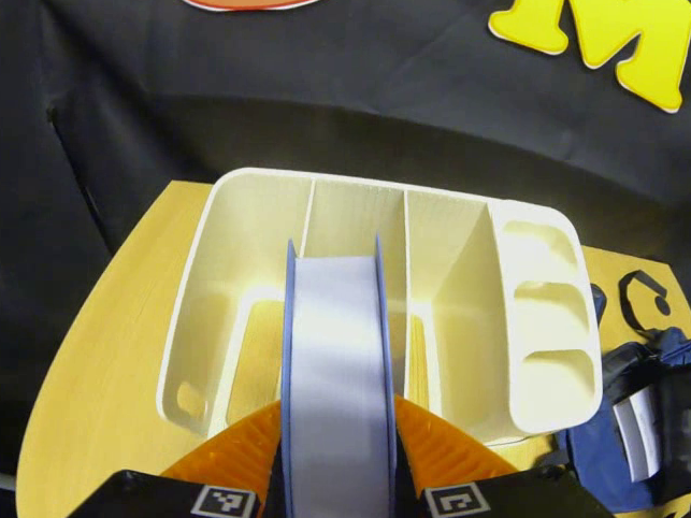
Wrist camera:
depth of the spot at pixel <337, 465>
Measure in inches. No need to be exact. Just the number.
Answer:
4
In the actual world, the spot at pixel <337, 465> is how far from the spot at pixel <464, 189> in inches? No need to be exact. Just the number.
Answer:
19
Work out whether the spot at pixel <485, 349> or the spot at pixel <484, 26> is the more distant one.
Answer:
spot at pixel <484, 26>
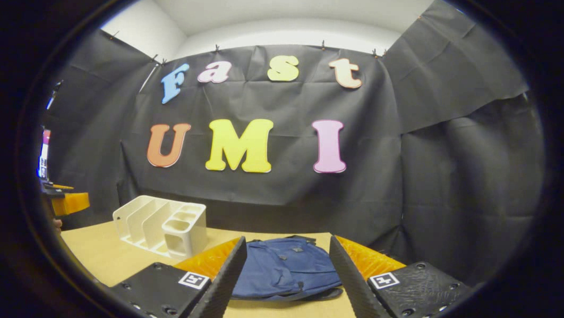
depth of the spot at pixel <408, 251>
Measure in inches. No need to be exact. Just the number.
Answer:
23
In the actual world, the spot at pixel <408, 251> is how far from the spot at pixel <177, 116> in inches? No need to be exact. Just the number.
Answer:
64
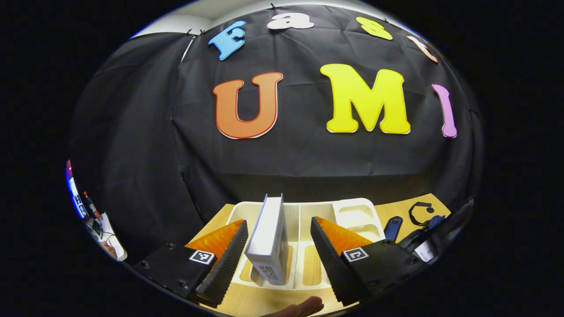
depth of the spot at pixel <283, 60>
Measure in inches. No need to be exact. Just the number.
Answer:
16
In the actual world, the spot at pixel <201, 126> is how far from the spot at pixel <178, 121> in inches? No need to be exact. Just the number.
Answer:
6
